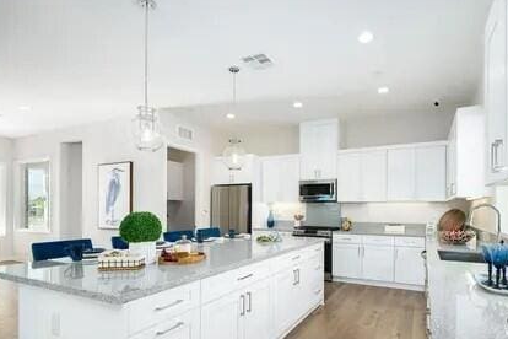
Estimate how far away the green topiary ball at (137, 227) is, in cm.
189.2
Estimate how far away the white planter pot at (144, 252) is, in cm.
195.5
